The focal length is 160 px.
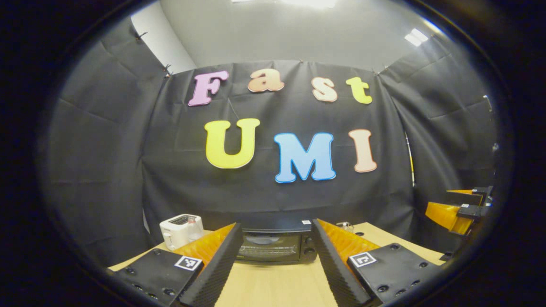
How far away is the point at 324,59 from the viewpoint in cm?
214.8

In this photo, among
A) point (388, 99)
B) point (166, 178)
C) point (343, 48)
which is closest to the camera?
point (166, 178)

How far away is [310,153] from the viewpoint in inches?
35.88

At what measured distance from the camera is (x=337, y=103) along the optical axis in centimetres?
101.6

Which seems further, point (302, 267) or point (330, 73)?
point (330, 73)

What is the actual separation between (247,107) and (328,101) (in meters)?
0.586

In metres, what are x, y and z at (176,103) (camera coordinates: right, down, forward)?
(-0.770, -0.452, 0.981)

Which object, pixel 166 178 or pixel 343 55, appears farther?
pixel 343 55

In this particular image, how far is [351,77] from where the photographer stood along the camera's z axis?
109.6 centimetres

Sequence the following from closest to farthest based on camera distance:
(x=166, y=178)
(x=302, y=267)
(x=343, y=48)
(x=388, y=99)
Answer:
(x=302, y=267), (x=166, y=178), (x=388, y=99), (x=343, y=48)

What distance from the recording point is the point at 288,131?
0.946 m

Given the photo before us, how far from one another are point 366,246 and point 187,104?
1273 millimetres

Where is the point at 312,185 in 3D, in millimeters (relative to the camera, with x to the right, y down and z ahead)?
(236, 215, 869)

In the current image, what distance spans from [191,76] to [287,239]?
151.0 cm

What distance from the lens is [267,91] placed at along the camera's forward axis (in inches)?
40.41

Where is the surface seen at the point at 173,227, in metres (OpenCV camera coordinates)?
(-0.418, 0.353, 0.471)

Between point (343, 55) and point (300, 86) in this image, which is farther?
point (343, 55)

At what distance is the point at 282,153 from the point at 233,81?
763mm

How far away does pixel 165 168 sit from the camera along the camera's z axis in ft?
2.716

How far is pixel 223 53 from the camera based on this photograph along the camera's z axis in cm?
218.7

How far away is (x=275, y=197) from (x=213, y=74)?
1227 millimetres

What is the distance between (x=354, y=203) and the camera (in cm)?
83.3

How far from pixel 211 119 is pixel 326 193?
923 mm
